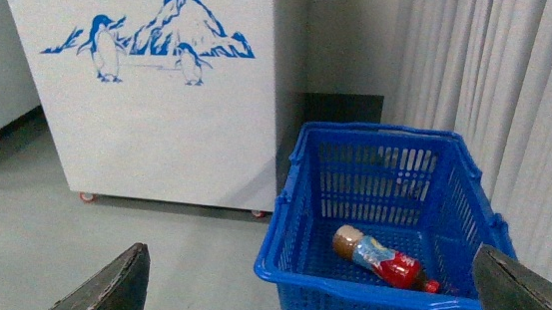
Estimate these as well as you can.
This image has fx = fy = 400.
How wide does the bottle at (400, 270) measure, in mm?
55 mm
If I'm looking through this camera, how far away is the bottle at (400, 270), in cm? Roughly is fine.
70 cm
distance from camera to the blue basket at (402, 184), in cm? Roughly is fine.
82 cm
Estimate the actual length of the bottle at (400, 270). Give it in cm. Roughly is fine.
21 cm
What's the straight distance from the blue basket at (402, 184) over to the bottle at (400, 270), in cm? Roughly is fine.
20 cm
